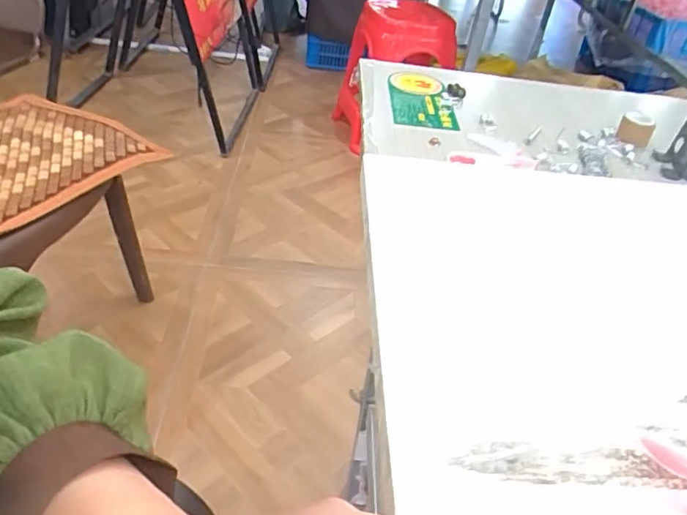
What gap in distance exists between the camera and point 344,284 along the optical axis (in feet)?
4.885

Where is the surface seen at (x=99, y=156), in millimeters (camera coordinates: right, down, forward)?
(-446, -184, 1044)

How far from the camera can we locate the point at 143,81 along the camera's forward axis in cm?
223.1

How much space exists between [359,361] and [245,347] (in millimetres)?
258

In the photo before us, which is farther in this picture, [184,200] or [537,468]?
[184,200]

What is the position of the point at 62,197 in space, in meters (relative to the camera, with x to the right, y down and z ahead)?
(-0.458, -0.099, 0.932)

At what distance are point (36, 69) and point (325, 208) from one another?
140.1cm

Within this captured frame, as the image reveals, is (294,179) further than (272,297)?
Yes

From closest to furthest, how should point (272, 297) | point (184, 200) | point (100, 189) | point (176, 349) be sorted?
point (100, 189)
point (176, 349)
point (272, 297)
point (184, 200)

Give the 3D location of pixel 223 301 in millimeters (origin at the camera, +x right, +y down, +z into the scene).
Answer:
(-292, 106, 1387)

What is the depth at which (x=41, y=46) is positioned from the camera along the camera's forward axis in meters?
2.283

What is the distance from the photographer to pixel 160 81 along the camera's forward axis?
2233mm

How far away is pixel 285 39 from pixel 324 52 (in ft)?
1.016

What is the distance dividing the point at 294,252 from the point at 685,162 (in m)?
1.095

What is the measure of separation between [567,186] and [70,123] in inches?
38.21

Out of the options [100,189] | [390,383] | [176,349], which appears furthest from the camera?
[176,349]

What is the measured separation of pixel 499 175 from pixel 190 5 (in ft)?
4.828

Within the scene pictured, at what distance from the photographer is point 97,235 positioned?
149.1 cm

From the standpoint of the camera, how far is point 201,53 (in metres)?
1.770

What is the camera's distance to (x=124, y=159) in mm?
1012

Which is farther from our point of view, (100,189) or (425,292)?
(100,189)

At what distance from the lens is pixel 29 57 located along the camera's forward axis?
2262 millimetres

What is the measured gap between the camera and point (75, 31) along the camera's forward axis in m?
2.472
